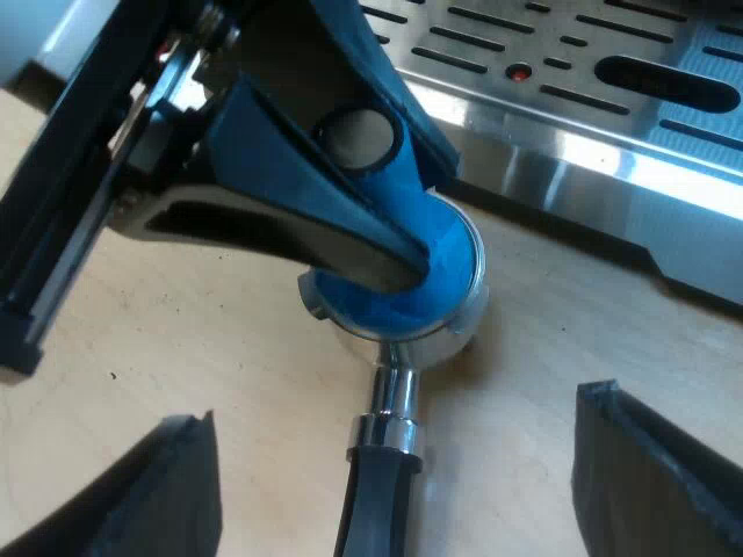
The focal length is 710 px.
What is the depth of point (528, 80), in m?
0.29
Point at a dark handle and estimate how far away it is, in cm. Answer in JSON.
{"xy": [380, 478], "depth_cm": 22.7}
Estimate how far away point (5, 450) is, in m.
0.29
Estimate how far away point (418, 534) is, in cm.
25.0
